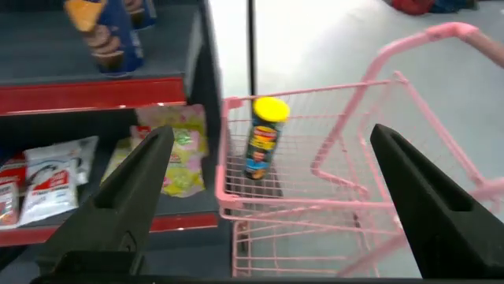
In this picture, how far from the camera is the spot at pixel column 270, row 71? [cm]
Approximately 206.0 cm

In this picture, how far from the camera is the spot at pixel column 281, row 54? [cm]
Approximately 222.5 cm

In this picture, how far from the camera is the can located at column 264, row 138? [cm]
Approximately 53.0 cm

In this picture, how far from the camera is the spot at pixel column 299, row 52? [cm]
Approximately 224.3 cm

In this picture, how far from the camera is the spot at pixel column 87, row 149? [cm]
Approximately 79.6 cm

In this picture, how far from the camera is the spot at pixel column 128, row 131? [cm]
Approximately 83.4 cm

